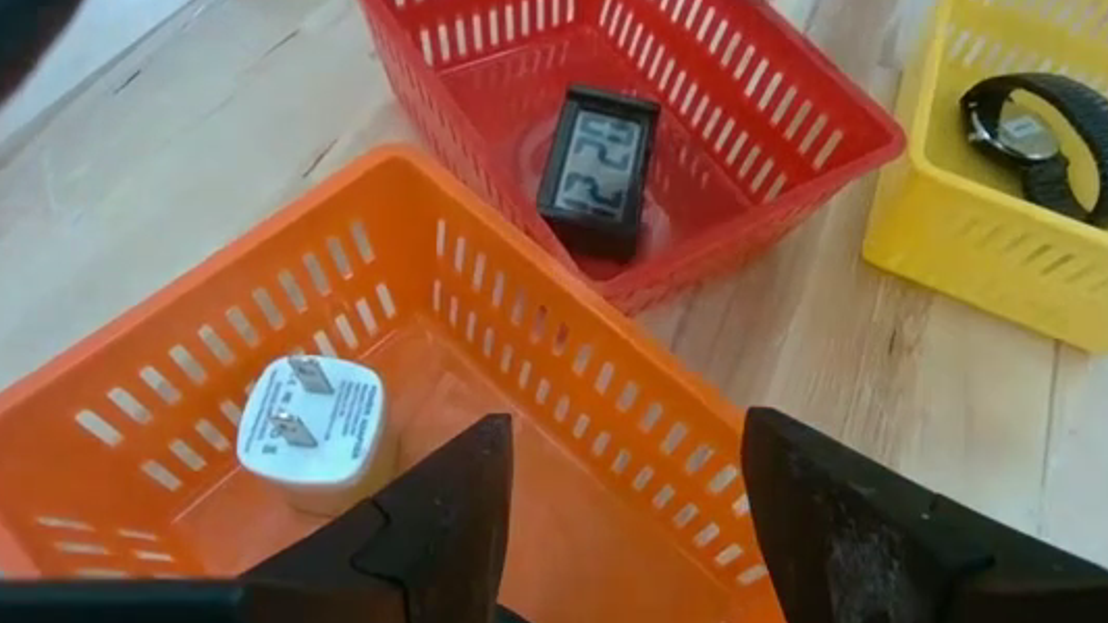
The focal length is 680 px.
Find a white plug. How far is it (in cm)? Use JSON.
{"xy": [310, 428], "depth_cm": 15.3}
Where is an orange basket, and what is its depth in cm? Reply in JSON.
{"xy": [134, 405], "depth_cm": 14.6}
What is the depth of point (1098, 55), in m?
0.265
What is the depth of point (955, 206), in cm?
19.2
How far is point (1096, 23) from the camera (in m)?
0.256
